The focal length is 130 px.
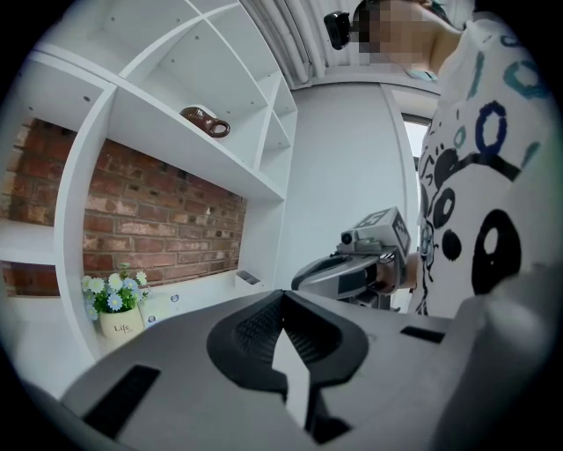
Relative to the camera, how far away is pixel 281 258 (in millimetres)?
1022

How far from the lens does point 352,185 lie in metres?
0.89

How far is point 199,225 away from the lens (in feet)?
1.87

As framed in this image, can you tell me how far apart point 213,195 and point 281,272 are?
0.74 meters

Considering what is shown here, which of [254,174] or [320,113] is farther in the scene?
[320,113]

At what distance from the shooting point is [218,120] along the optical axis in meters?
0.26

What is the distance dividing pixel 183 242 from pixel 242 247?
1.103ft

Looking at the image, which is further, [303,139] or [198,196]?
[303,139]

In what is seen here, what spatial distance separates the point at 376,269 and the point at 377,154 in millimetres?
1119

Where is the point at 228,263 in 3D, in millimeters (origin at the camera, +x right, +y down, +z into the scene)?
(-330, 246, 784)

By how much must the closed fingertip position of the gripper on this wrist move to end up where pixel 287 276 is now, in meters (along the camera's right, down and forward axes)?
(0.041, 0.346, 0.880)

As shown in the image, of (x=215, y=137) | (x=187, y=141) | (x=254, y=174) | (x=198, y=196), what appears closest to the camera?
(x=187, y=141)

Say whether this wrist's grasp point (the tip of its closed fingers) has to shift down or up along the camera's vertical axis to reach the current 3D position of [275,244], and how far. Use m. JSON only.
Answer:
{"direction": "down", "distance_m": 0.052}

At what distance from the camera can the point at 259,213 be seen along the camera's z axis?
753mm

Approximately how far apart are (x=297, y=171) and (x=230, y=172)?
768 millimetres

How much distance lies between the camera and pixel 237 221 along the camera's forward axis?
2.693 ft

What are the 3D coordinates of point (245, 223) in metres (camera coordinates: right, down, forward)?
(-0.209, -0.009, 0.778)

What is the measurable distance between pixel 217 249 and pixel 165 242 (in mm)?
293

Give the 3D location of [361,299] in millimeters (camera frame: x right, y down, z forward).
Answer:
(113, 104, 155)

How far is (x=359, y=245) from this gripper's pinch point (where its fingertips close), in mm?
119

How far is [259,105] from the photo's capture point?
16.93 inches

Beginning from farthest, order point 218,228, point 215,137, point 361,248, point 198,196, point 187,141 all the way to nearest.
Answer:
point 218,228 > point 198,196 > point 215,137 > point 187,141 > point 361,248

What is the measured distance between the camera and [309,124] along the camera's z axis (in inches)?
42.42

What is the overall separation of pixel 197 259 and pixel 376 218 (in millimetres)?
703

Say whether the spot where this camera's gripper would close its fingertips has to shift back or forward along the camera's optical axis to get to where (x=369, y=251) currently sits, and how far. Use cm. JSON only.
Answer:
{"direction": "forward", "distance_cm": 3.9}

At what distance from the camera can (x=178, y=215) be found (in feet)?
1.53

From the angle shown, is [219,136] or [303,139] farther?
[303,139]
